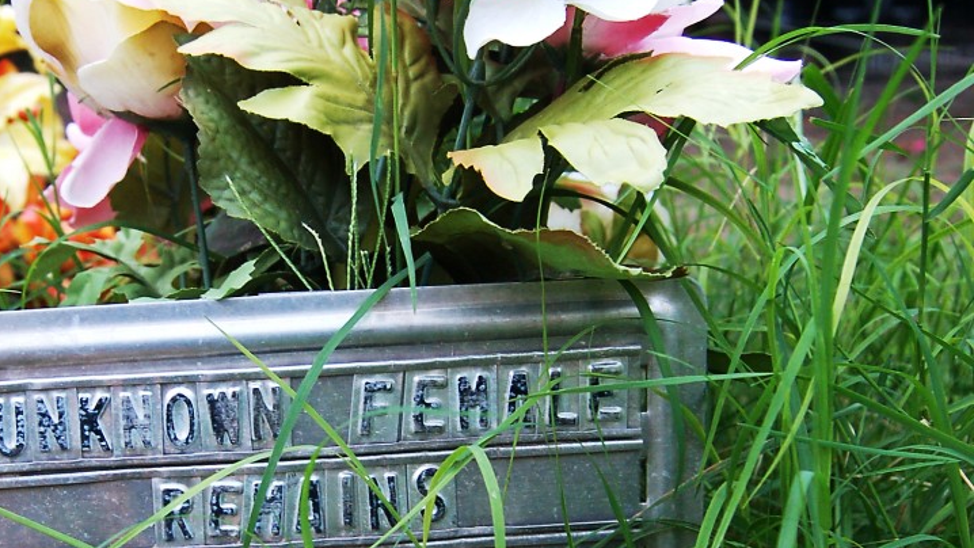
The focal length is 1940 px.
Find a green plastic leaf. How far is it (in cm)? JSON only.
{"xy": [628, 140], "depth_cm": 40.4}
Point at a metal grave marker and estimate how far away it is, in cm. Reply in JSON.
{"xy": [292, 498], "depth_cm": 42.7}
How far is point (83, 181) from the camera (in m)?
0.472
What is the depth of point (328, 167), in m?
0.459
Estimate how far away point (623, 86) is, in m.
0.420
